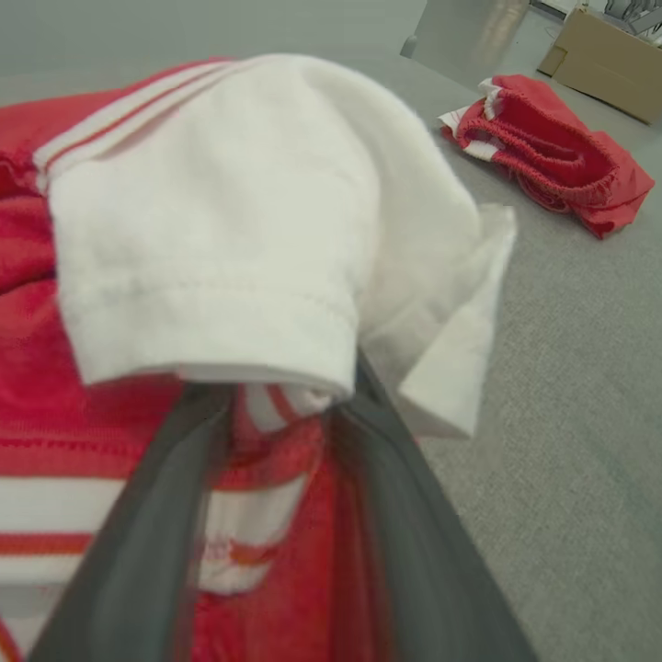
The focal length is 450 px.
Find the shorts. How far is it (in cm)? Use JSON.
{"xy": [552, 146], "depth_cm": 32.2}
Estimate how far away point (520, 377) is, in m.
0.214
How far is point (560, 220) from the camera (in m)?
0.342
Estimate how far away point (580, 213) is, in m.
0.322
